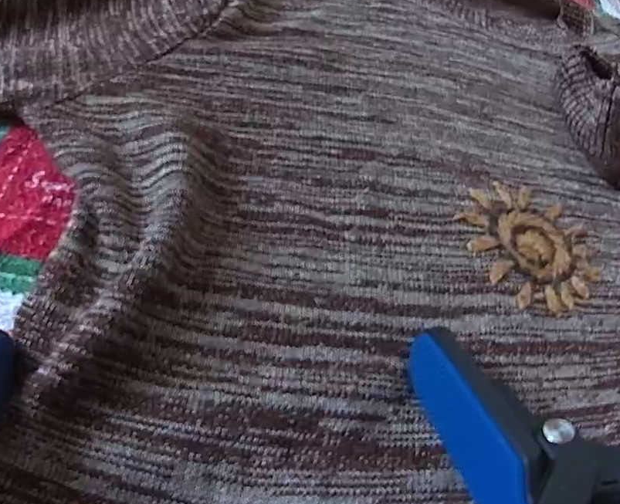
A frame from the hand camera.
Distance of the point at (x=40, y=164) relative to the point at (x=513, y=210) in m?
=> 0.158m.
Distance of the point at (x=533, y=228) relative to the point at (x=113, y=397) in m?
=> 0.136m.
Distance of the point at (x=143, y=8) relative to the point at (x=467, y=189) in m?
=> 0.161m.
0.072m — is the point at (x=467, y=189) closer than that to the camera?
=> No.
